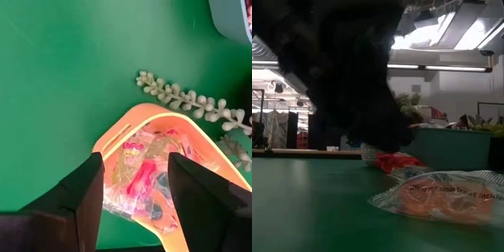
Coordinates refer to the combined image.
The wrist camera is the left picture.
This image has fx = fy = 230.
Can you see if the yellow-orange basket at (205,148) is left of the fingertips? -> no
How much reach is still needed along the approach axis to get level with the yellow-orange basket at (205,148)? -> 77 millimeters
